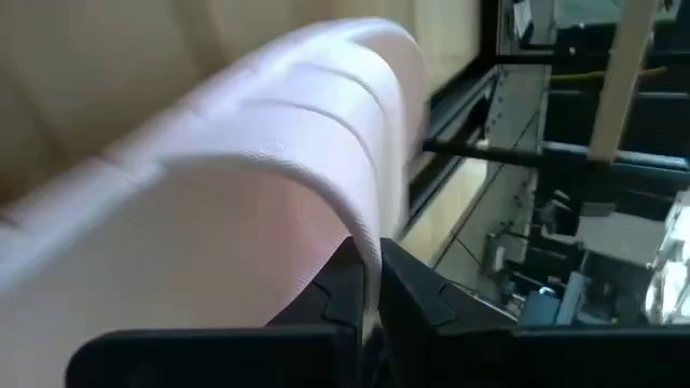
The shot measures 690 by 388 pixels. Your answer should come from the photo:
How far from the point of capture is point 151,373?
3.5 centimetres

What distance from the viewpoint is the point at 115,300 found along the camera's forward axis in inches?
5.28

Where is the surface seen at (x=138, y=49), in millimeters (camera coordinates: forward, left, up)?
(131, 78, 55)

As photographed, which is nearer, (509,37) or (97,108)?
(97,108)

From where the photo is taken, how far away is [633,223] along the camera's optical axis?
322.5cm

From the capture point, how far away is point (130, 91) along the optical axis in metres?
0.13

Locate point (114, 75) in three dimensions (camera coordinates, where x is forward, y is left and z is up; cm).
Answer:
(12.7, 8.4, 4.4)

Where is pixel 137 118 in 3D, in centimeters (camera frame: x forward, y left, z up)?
(13.7, 8.1, 3.0)

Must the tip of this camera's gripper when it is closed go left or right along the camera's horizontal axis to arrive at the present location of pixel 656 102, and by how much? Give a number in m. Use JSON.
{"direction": "right", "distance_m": 2.524}

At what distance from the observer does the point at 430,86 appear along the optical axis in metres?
0.33

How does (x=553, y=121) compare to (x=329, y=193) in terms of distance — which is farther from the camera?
(x=553, y=121)

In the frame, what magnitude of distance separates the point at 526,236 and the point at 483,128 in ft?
11.73

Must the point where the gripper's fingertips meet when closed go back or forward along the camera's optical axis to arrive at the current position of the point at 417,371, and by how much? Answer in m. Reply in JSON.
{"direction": "back", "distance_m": 0.042}

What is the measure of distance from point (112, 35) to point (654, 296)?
4010 mm

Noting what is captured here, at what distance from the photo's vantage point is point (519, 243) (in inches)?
135.40

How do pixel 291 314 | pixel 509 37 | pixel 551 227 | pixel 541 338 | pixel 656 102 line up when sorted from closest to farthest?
pixel 541 338, pixel 291 314, pixel 509 37, pixel 656 102, pixel 551 227

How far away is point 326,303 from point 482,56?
1.345 feet

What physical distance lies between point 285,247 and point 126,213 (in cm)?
6.3

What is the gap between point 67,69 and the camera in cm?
11.6

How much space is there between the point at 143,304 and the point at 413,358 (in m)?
0.12

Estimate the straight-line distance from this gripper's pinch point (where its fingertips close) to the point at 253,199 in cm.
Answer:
6.5

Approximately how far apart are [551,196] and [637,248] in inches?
32.63

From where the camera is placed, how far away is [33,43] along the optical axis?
10.8cm

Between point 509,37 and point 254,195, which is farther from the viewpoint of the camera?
point 509,37

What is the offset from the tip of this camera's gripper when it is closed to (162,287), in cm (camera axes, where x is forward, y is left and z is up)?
(3.5, 8.6, -2.0)

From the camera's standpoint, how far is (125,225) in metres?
0.13

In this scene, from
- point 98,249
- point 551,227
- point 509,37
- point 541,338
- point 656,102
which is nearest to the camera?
point 541,338
